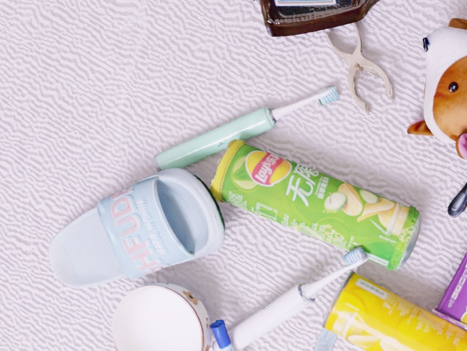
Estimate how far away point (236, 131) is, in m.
0.669
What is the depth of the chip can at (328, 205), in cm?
65.2
